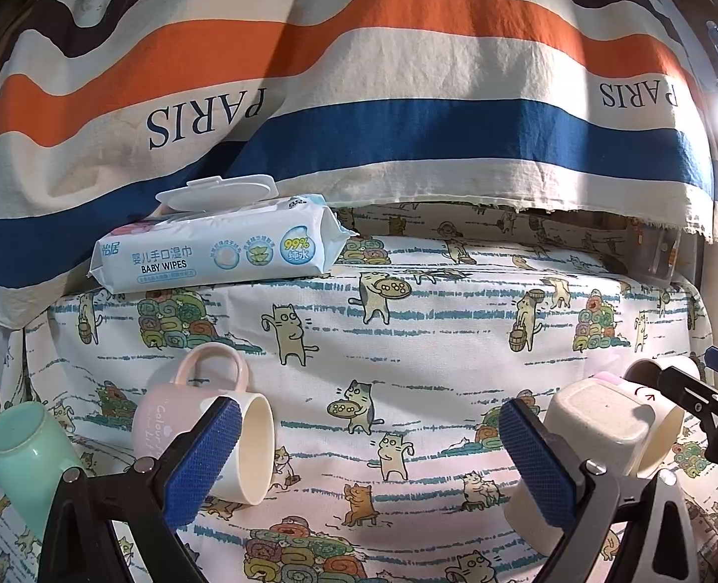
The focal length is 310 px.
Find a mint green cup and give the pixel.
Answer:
[25, 451]

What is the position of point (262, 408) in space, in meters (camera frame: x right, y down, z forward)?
(-0.075, 0.089, 0.216)

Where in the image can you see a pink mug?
(189, 421)

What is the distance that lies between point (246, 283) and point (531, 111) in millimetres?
296

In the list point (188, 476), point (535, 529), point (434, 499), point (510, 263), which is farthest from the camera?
point (510, 263)

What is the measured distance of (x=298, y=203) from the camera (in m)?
0.21

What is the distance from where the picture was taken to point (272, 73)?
23.8 centimetres

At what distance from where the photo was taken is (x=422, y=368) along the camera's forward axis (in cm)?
22.9

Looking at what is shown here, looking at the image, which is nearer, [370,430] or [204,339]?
[204,339]

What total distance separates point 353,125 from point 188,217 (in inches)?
6.44

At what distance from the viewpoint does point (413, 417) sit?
0.803 feet

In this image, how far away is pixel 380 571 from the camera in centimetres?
11.9

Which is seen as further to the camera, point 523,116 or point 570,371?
point 570,371

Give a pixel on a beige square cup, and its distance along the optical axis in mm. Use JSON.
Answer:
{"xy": [598, 426], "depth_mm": 108}

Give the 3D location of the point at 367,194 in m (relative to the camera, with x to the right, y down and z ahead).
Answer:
(0.008, -0.096, 0.294)

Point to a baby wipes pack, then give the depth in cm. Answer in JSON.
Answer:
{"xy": [219, 247], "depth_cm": 19.2}

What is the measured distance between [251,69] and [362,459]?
0.36 metres

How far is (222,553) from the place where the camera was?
0.12m

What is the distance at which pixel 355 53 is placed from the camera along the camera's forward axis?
0.21 metres

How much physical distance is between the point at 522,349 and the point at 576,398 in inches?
4.09

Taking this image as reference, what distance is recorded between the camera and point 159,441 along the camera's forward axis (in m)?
0.15
